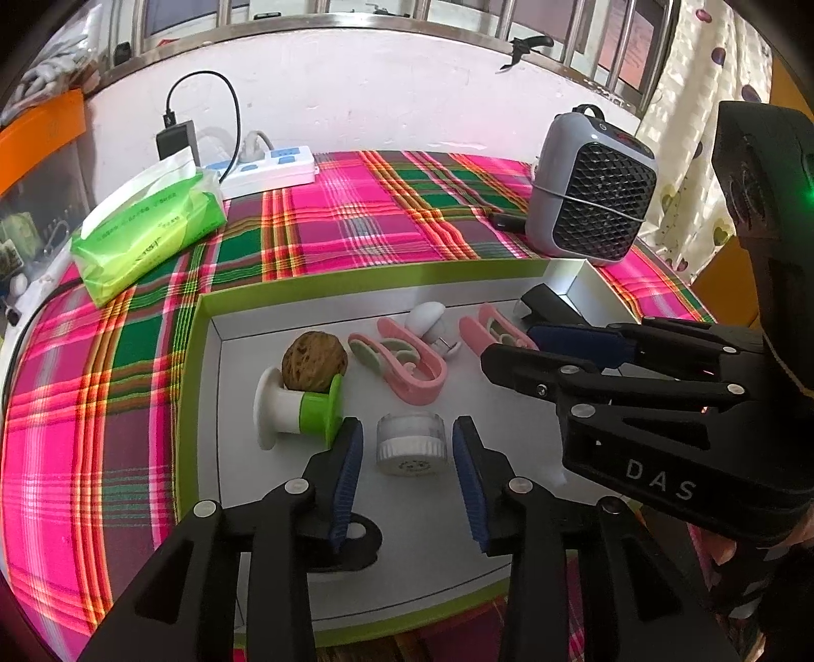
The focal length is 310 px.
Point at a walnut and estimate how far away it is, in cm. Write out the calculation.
Pixel: (318, 355)
Endpoints: (283, 357), (347, 365)
Size in pixels = sqrt((347 - 283)**2 + (365 - 357)**2) = 64 px
True size ~ 2.7 cm
Depth = focal length * true size / size in pixels = 310 * 2.7 / 64 = 13.1 cm
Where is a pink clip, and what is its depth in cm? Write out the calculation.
Pixel: (478, 334)
Endpoints: (478, 356), (509, 322)
Size in pixels = sqrt((509 - 478)**2 + (356 - 322)**2) = 46 px
True size ~ 2.5 cm
Depth = focal length * true size / size in pixels = 310 * 2.5 / 46 = 16.8 cm
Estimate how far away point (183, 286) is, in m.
0.18
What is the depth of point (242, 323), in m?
0.15
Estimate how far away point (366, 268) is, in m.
0.15
